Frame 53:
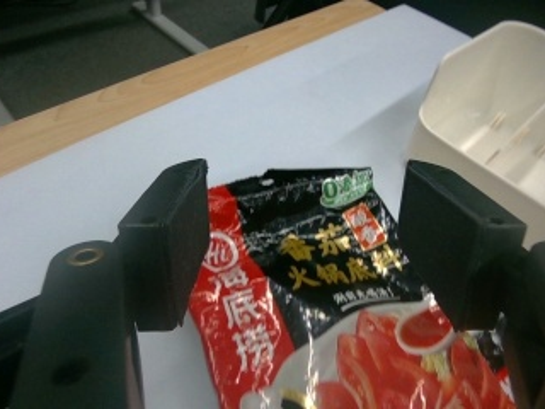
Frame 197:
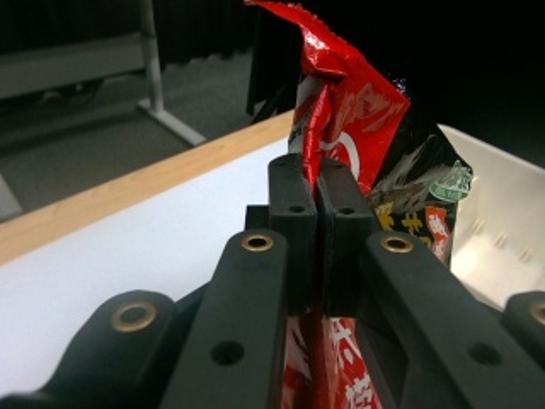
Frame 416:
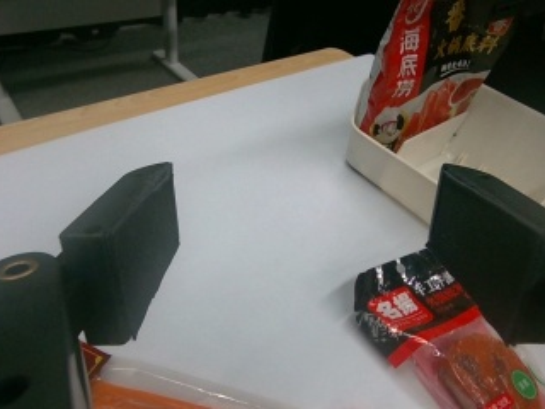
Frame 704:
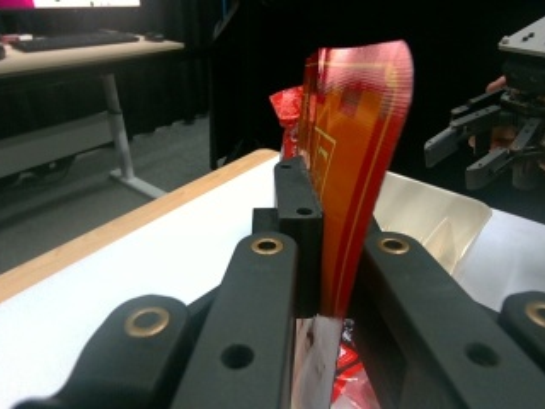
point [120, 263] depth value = 0.473m
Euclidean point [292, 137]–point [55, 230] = 1.610m
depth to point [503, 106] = 0.356m
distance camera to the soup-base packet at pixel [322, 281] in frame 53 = 0.210m
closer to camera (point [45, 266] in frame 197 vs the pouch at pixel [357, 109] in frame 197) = the pouch at pixel [357, 109] in frame 197
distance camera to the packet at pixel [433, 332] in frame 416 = 0.254m
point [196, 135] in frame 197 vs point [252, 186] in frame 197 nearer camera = point [252, 186] in frame 197
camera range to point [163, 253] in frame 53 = 0.075m
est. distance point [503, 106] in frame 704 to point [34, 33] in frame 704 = 1.975m
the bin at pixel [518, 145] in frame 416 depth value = 0.373m
